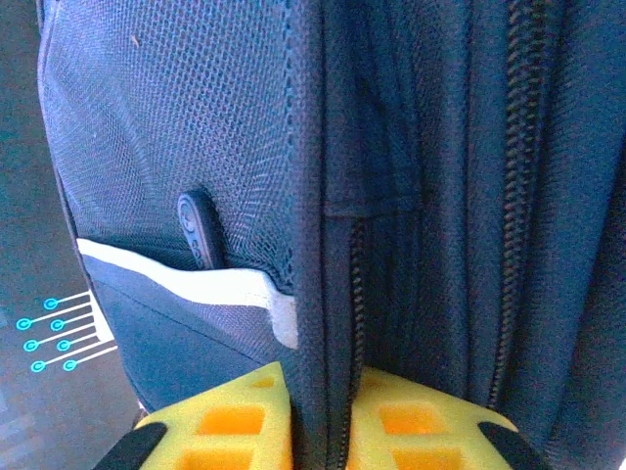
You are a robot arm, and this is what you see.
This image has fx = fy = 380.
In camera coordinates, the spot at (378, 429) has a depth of 6.2 centimeters.
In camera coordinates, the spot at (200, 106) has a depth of 8.5 centimeters.
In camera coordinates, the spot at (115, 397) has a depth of 66.5 centimeters.
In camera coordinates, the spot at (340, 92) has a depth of 6.0 centimeters.
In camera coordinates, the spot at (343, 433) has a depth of 7.3 centimeters.
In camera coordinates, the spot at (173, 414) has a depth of 6.7 centimeters.
